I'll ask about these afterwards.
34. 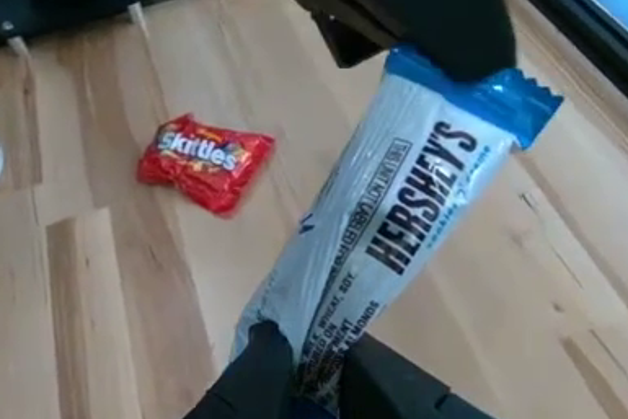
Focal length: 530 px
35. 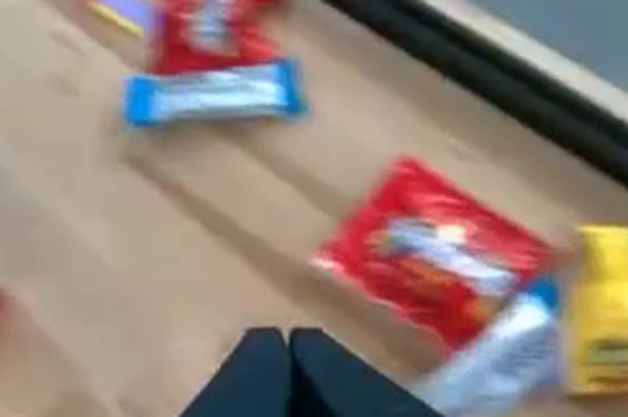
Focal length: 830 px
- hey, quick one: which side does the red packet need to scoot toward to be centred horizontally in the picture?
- left
